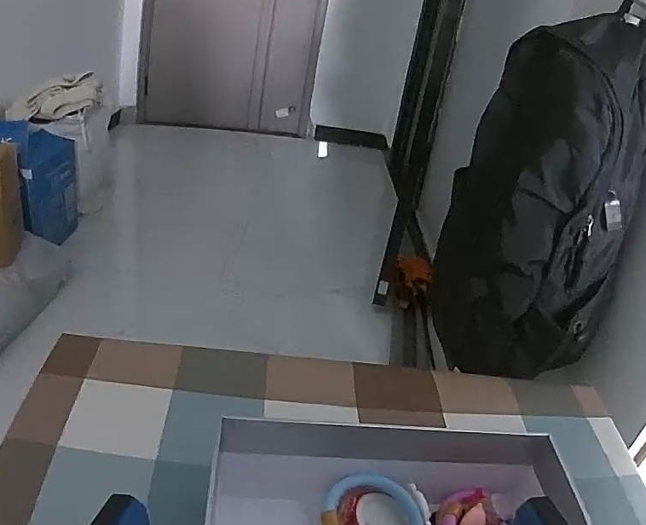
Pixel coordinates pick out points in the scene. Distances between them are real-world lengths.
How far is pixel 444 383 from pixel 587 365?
0.998 feet

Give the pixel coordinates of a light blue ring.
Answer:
[374, 512]

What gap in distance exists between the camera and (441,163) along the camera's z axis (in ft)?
4.545

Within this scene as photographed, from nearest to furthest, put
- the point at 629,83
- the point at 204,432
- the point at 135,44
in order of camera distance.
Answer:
the point at 204,432 → the point at 629,83 → the point at 135,44

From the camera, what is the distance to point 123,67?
230.4cm

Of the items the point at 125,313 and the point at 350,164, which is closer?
the point at 125,313

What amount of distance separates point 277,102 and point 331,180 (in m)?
0.649

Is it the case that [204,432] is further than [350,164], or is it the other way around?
[350,164]

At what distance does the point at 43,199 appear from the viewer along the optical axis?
117.6 centimetres

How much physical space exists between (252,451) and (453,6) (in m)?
0.941

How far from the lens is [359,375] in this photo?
381 mm

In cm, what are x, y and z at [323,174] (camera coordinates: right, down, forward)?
(0.1, -35.9, 211.4)

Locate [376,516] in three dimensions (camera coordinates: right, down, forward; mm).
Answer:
(28, 132, 253)

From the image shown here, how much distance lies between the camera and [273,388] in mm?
354

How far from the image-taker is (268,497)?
0.264m

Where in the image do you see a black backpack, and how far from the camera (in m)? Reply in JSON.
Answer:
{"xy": [551, 214], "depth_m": 0.497}

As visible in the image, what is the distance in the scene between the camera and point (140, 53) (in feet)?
7.497

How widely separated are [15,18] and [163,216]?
2.685 ft

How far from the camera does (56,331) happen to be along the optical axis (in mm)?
1008
